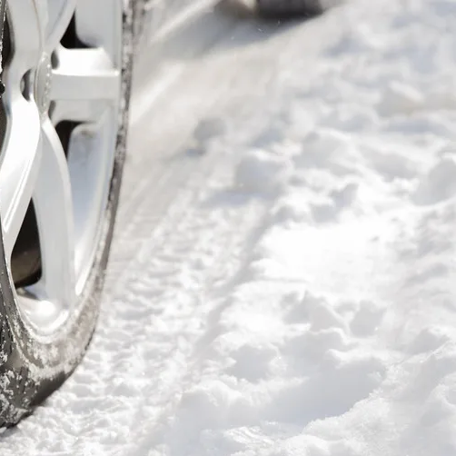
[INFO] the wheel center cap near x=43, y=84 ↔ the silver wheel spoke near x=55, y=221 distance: 0.14 meters
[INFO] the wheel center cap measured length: 0.06 meters
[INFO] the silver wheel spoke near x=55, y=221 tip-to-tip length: 0.18 meters
